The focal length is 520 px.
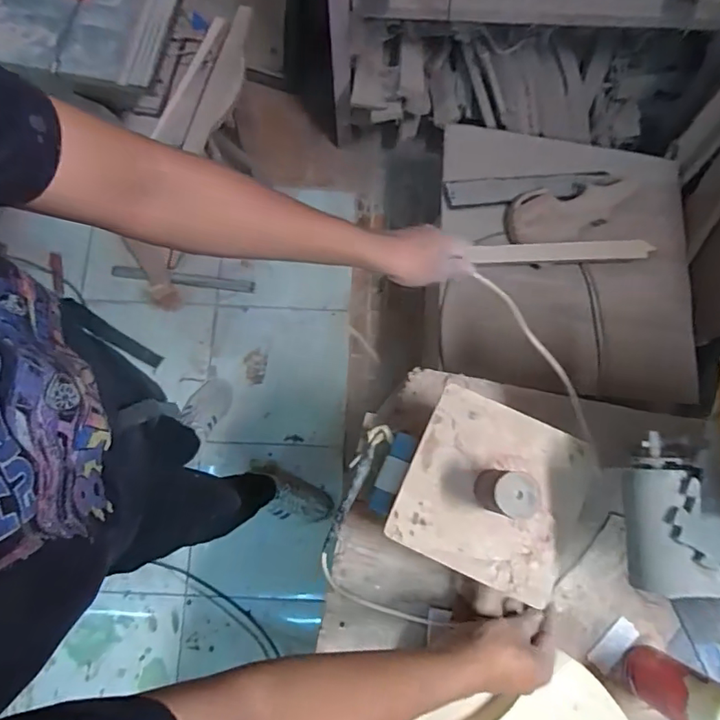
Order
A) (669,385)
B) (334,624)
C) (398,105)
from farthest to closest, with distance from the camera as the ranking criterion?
(398,105), (669,385), (334,624)

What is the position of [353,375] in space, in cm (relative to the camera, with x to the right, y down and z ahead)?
(-1.9, 4.5, 147.3)

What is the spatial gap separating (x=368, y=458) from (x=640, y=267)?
2.955 feet

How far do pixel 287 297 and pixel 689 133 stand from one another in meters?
1.131

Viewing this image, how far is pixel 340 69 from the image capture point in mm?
1279

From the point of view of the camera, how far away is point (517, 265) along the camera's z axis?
1189 mm

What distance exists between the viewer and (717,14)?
43.64 inches

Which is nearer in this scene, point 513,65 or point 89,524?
point 89,524

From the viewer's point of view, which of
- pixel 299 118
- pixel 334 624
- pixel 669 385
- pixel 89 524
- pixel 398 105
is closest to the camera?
pixel 89 524

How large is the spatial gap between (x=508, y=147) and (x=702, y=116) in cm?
47.9

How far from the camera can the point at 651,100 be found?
1.431m

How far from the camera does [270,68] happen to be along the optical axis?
1599 millimetres

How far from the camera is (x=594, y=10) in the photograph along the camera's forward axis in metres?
1.155

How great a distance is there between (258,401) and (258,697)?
111.3 centimetres

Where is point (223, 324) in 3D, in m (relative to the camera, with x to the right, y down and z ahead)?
(-0.397, -0.105, 1.508)

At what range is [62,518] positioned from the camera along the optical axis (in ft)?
1.307

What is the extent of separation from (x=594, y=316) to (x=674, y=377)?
0.229m

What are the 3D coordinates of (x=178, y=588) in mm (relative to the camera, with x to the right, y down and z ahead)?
(-473, 594, 1347)

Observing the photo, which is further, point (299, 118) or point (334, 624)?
point (299, 118)

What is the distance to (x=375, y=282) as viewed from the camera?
1502 millimetres

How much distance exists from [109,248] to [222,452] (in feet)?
2.249

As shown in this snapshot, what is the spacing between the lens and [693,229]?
1.318 m

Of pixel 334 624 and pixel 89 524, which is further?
pixel 334 624
